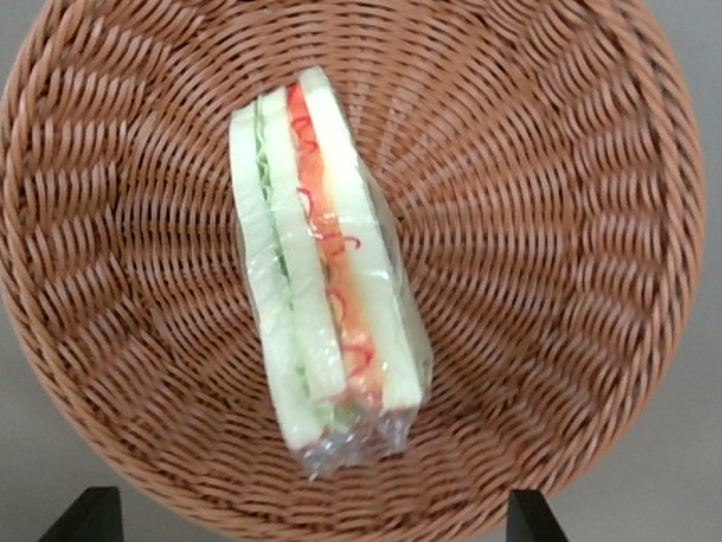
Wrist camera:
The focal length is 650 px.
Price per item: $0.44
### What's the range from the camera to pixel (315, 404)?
20.5 centimeters

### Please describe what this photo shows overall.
A round, brown woven basket sits on a plain grey surface, seen from above. Inside it is a sandwich in clear plastic wrap, with white bread and green and orange-red fillings. Two dark gripper fingers show at the bottom edge of the photo.

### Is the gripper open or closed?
The gripper is open.

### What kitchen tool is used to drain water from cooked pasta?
A colander

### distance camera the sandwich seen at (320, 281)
22.2 centimeters

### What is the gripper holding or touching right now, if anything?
Nothing

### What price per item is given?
The price per item is $0.44.

